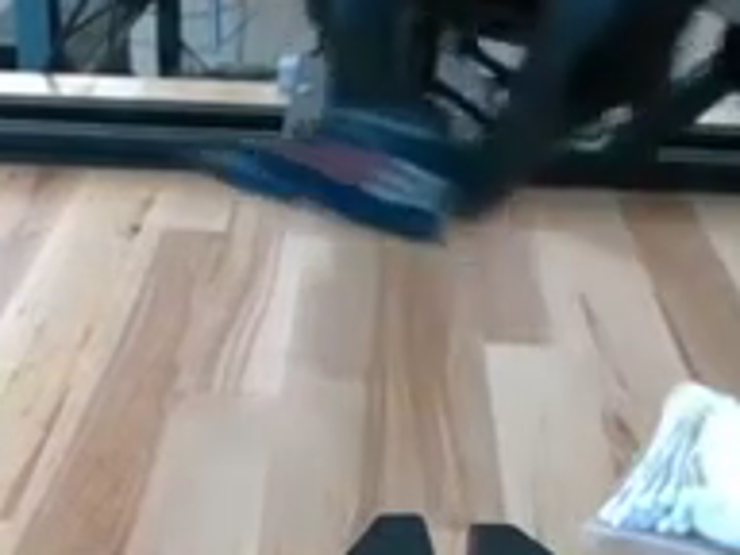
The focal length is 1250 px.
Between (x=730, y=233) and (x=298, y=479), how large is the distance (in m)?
0.342

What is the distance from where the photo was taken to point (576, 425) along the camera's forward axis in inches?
20.11

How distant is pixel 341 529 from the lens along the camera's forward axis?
17.30 inches

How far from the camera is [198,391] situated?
1.718 ft

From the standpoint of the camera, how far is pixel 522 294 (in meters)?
0.620

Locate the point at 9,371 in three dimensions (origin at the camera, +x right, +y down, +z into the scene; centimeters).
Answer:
(-15.5, 4.1, 53.0)

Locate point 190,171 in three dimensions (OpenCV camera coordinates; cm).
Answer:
(-10.8, -6.2, 75.2)

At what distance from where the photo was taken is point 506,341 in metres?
0.576

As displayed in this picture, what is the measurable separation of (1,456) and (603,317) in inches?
11.33

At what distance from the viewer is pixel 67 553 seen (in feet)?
1.371

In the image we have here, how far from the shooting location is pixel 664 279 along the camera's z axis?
641mm

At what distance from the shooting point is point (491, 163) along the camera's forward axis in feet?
0.946

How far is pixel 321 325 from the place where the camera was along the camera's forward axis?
581 millimetres

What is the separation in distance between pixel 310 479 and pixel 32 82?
0.490 metres

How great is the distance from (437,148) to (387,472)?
21.9 cm

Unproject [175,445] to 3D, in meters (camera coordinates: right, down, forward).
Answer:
(-0.077, 0.066, 0.485)
